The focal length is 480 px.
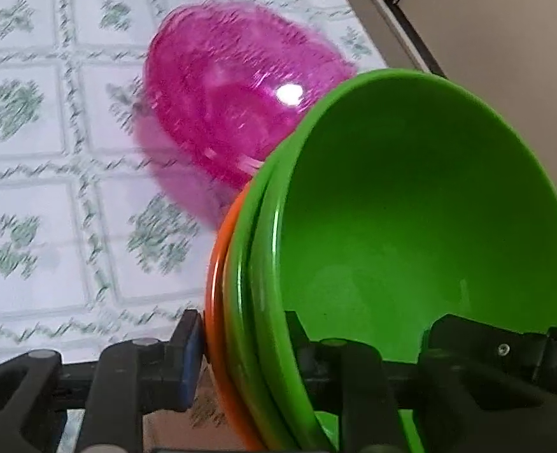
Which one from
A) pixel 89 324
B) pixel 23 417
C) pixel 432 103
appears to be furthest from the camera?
pixel 89 324

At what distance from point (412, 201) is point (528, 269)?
2.33 inches

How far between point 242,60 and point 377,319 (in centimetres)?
25.3

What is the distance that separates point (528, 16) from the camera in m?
1.065

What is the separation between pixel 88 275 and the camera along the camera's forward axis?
249 mm

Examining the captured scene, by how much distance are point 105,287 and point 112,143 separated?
0.330ft

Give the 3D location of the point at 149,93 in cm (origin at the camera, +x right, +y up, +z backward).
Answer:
(-7.9, 8.2, -27.7)

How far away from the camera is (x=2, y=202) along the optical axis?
24.2 centimetres

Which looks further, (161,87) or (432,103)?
(161,87)

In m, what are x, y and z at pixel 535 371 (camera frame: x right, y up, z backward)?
(0.085, -0.048, -0.134)

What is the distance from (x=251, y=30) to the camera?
361 millimetres

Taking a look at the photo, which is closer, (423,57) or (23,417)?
(23,417)

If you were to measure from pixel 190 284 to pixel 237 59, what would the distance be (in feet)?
0.622

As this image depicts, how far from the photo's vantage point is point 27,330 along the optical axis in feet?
0.715

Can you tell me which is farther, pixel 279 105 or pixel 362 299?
pixel 279 105

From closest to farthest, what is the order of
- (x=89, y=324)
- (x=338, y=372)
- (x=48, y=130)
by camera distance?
(x=338, y=372)
(x=89, y=324)
(x=48, y=130)

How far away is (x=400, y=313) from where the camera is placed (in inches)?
7.68

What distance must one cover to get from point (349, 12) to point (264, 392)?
508 millimetres

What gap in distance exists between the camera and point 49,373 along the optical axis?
0.276 feet

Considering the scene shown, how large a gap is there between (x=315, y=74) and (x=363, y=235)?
0.226 metres

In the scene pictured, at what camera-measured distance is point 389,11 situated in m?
1.437

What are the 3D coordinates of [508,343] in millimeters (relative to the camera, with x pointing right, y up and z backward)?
(80, -41, -147)

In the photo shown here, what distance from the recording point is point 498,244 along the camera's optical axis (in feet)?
0.619
